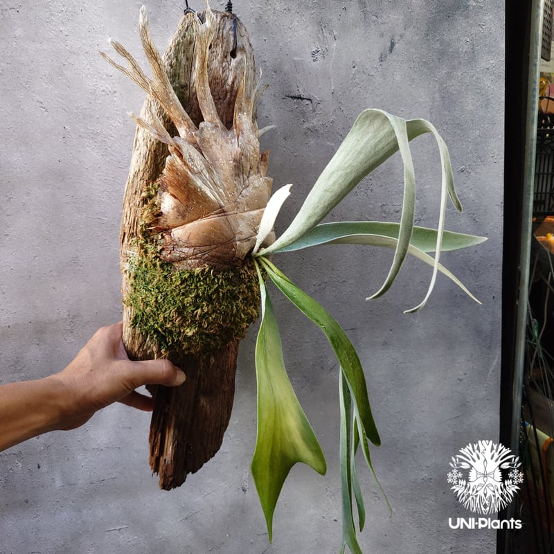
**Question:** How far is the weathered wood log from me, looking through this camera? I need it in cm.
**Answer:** roughly 75.9 cm

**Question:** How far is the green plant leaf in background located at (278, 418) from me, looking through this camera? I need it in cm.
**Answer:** roughly 74.2 cm

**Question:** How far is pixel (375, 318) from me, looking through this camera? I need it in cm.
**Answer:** roughly 104.7 cm

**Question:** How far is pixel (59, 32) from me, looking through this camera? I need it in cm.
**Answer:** roughly 91.3 cm

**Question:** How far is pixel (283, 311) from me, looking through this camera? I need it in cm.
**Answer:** roughly 101.5 cm

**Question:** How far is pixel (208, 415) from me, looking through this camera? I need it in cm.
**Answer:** roughly 84.2 cm

